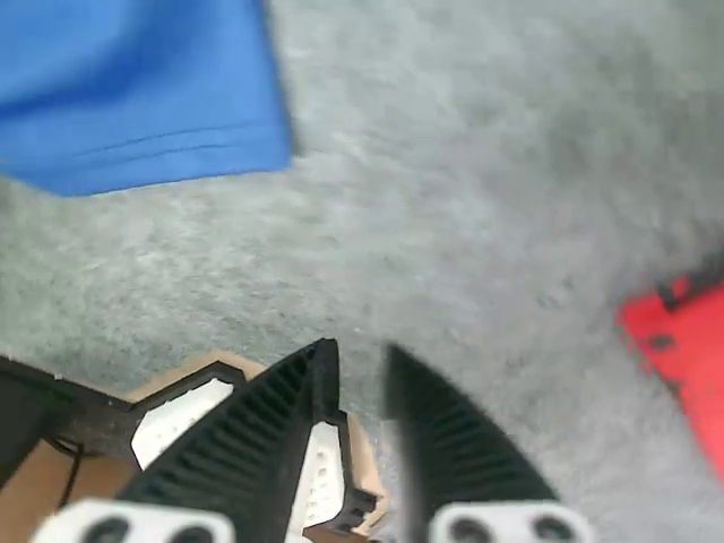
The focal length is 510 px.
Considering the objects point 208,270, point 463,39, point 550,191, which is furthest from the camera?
point 208,270

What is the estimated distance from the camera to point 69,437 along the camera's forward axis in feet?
0.883

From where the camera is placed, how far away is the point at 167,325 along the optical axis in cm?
22.6

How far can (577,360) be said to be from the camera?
0.219 metres

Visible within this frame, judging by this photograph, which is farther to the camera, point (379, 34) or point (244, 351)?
point (244, 351)

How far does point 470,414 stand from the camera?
4.05 inches

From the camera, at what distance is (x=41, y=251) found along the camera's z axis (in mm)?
209

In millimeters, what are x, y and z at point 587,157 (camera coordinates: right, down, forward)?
(72, -39, 172)

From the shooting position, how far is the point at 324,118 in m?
0.172

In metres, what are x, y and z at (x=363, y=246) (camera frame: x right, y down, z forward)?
(-0.004, -0.010, 0.197)

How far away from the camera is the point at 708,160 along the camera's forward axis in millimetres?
169

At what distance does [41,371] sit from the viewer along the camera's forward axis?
0.804ft

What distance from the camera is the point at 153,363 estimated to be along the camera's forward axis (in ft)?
0.785

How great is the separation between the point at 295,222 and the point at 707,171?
14.4 centimetres

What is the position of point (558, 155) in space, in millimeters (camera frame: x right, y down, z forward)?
(62, -39, 173)

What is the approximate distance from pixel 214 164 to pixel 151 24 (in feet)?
0.156

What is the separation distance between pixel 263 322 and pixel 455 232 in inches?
3.61

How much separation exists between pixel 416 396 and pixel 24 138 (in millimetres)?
165

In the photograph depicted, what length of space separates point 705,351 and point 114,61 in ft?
0.744

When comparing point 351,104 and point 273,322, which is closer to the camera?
point 351,104

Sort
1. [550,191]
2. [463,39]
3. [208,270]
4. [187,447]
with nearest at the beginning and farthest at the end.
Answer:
[187,447] → [463,39] → [550,191] → [208,270]

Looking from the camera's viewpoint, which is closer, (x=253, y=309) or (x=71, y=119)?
(x=71, y=119)

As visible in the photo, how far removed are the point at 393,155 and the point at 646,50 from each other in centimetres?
8.3
